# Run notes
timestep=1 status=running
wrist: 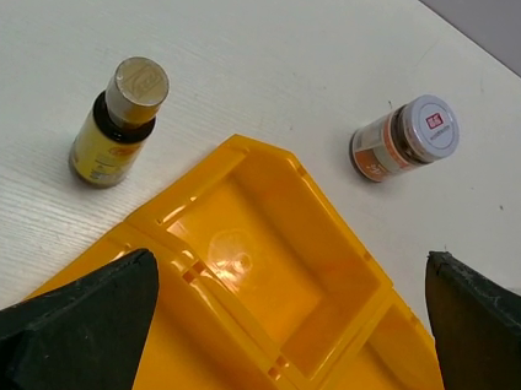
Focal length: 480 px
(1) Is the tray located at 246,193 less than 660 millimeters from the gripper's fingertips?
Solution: yes
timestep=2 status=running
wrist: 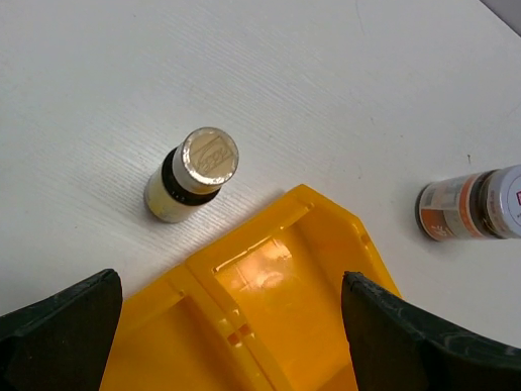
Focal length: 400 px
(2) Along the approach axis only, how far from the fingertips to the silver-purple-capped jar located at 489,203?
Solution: About 144 millimeters along the axis.
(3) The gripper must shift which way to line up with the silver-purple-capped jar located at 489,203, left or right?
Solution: Should be right.
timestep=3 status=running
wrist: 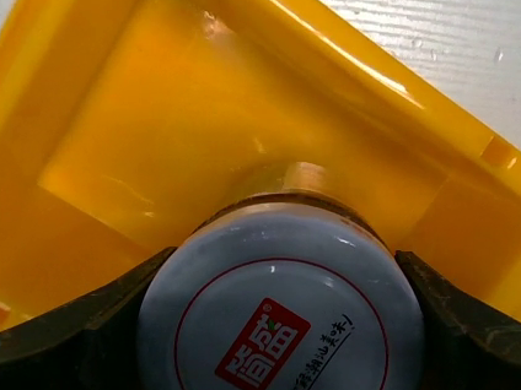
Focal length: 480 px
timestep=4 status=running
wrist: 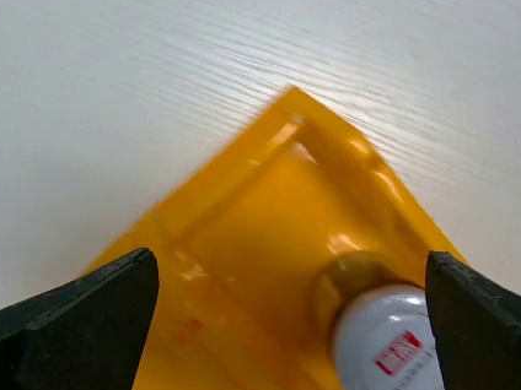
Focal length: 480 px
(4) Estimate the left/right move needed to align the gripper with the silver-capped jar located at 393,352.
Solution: My estimate is 44 millimeters right.
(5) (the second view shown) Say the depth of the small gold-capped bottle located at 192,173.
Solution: Around 181 millimeters.
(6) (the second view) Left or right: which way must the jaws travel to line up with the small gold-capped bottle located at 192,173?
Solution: The small gold-capped bottle located at 192,173? left.
